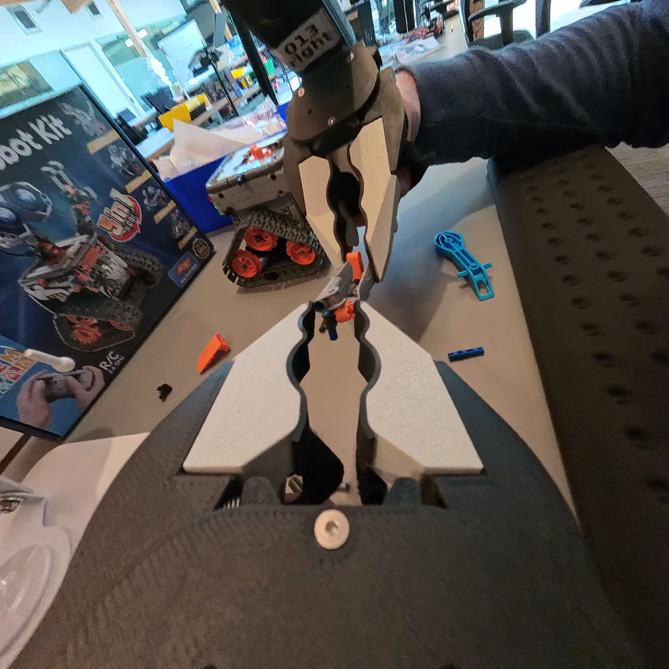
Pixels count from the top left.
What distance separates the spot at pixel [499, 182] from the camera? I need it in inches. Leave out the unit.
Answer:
11.7
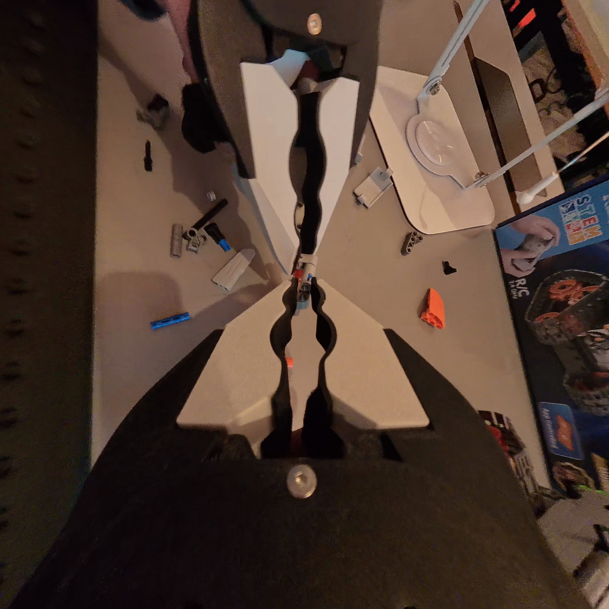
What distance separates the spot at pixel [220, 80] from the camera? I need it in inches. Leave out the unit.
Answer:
3.8
